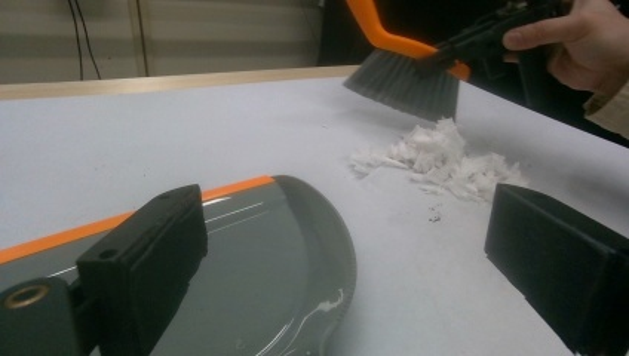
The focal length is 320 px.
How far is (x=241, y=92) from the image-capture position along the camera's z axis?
408 millimetres

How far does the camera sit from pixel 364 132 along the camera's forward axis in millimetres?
376

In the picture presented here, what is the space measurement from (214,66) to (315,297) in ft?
5.01

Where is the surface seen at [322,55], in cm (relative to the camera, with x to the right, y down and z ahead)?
(4.9, -62.9, 165.7)

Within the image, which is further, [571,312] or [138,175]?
[138,175]

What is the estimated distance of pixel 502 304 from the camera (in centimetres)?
20.6

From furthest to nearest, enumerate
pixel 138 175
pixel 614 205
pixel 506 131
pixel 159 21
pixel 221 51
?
pixel 221 51
pixel 159 21
pixel 506 131
pixel 614 205
pixel 138 175

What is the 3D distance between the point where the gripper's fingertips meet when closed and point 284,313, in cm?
9.5

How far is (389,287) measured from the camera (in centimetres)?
20.2

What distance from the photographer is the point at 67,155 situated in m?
0.25

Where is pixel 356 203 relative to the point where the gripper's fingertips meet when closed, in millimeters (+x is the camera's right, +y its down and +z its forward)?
(25, 15, 152)

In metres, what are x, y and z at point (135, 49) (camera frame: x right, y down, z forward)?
(-0.710, -0.511, 1.275)

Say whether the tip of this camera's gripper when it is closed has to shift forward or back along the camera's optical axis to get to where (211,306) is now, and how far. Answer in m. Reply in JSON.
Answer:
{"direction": "forward", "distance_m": 0.057}

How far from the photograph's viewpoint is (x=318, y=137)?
0.35 meters

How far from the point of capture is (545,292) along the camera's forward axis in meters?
0.07

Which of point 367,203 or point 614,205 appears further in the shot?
point 614,205

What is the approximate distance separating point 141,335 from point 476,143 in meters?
0.43

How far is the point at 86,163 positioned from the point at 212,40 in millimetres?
1370

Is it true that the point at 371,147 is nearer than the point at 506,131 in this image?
Yes

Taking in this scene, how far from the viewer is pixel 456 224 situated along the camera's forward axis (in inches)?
10.38

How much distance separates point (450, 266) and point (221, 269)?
155mm

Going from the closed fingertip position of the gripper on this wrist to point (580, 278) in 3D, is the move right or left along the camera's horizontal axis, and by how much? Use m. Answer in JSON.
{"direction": "right", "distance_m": 0.043}

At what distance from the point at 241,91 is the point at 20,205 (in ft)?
0.87

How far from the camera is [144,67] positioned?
1330mm

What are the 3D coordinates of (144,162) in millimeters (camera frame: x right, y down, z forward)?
(-138, -12, 262)

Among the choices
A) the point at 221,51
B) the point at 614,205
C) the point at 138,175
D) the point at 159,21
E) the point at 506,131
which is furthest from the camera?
the point at 221,51

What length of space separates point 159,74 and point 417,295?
1.50 meters
